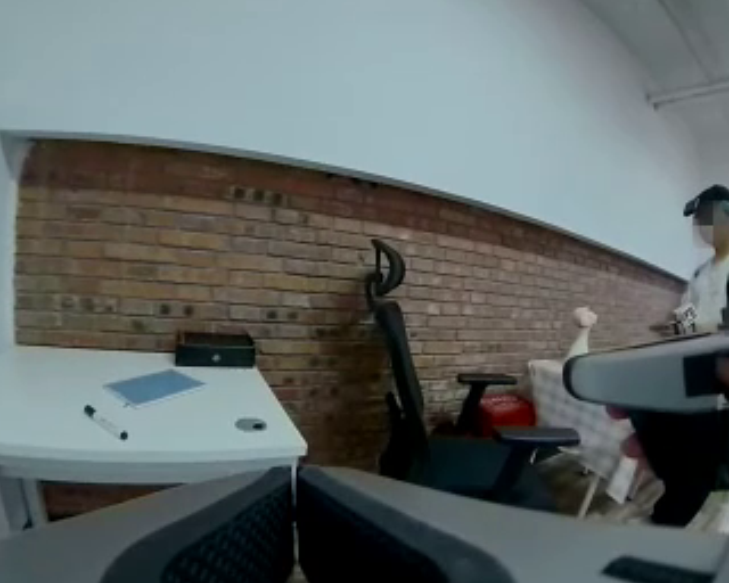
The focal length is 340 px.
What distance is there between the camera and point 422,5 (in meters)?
1.22

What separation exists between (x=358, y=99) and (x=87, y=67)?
2.831 feet

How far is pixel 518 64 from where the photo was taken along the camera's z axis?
4.984 feet

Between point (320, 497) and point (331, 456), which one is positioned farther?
point (331, 456)

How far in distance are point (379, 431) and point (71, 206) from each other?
1470 mm

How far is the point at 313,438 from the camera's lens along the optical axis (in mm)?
1308

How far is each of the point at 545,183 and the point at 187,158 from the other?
1614 mm

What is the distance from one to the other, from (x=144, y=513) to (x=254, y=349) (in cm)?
99.5

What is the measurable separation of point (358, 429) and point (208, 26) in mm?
1580

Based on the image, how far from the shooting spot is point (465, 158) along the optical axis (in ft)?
4.49

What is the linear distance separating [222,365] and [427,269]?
93.2cm

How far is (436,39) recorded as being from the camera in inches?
49.74

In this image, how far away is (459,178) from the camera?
4.460 feet

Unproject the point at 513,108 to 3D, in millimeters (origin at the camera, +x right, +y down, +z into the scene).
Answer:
(720, -843, 1505)

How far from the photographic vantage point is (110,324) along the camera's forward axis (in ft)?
2.98

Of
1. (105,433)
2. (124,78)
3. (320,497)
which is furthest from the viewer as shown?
(124,78)

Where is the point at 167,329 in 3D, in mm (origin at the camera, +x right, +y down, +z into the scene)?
(-640, 124, 1003)

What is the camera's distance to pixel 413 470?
3.171ft

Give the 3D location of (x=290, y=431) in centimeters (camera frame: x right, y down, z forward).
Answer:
(-14.5, 29.1, 66.7)

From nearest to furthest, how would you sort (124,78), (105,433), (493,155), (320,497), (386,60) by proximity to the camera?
1. (320,497)
2. (105,433)
3. (124,78)
4. (386,60)
5. (493,155)

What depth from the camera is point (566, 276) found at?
6.717 feet

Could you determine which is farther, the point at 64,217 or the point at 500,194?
the point at 500,194

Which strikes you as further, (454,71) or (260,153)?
(454,71)
